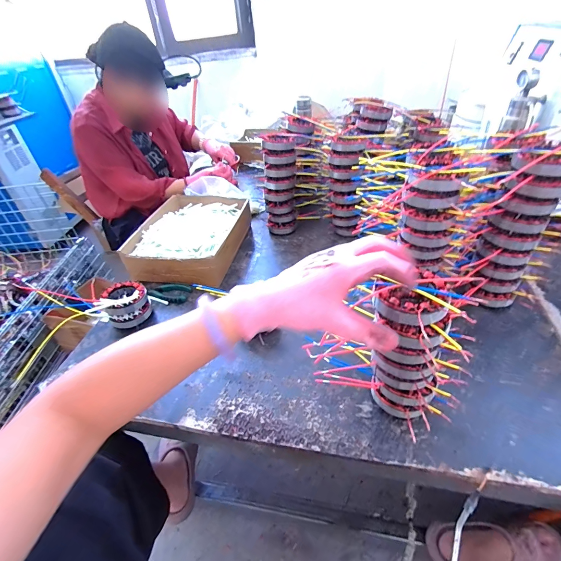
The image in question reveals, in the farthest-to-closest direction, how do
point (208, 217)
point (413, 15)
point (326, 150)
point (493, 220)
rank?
point (413, 15)
point (208, 217)
point (326, 150)
point (493, 220)

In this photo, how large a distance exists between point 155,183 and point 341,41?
1.41m

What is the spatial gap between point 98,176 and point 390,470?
1.28m

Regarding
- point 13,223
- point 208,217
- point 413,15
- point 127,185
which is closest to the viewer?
point 208,217

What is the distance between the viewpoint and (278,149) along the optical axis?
796 millimetres

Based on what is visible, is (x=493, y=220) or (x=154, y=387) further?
(x=493, y=220)

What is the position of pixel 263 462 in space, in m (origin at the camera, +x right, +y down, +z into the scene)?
(-0.050, 0.549, 0.949)

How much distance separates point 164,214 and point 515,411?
34.64 inches

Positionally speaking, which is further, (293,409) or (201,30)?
(201,30)

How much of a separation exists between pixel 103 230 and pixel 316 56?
1527 millimetres

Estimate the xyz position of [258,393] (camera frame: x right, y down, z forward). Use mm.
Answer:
(-37, 190, 532)

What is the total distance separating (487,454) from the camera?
431 millimetres

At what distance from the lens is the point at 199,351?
0.30 metres

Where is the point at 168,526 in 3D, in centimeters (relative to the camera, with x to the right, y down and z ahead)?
(-30.7, 67.4, 86.3)

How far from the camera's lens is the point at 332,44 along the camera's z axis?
1.75 meters

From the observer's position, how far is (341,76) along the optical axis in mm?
1813

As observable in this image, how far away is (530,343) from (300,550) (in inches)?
28.92

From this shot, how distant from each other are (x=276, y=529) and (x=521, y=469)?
680 mm

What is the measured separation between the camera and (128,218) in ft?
3.93

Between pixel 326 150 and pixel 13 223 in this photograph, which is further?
pixel 13 223

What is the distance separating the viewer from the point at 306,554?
2.594 ft

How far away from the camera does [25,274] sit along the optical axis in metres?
1.40

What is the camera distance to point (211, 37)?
164.4cm
